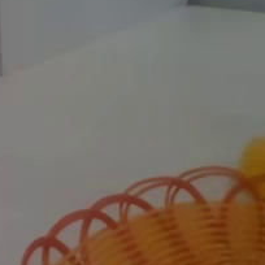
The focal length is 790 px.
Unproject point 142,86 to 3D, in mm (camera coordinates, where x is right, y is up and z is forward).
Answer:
(8, 40, 692)

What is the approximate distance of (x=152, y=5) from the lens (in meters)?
0.945

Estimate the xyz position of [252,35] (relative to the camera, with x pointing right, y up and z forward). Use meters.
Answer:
(0.126, 0.103, 0.863)

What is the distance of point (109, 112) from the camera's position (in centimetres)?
62.9

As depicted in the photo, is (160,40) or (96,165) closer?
(96,165)

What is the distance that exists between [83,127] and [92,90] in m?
0.094

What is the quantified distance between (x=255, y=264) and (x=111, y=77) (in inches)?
15.01

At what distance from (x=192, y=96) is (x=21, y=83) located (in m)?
0.153

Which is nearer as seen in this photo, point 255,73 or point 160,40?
point 255,73

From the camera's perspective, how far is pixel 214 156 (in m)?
0.543

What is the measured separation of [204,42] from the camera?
84.0cm

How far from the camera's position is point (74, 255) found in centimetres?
32.1

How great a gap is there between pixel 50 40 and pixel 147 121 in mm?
205

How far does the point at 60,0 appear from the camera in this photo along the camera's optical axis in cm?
77.4

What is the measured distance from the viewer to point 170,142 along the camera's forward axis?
56.9 centimetres

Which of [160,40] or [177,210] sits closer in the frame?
[177,210]

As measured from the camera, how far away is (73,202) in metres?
0.475
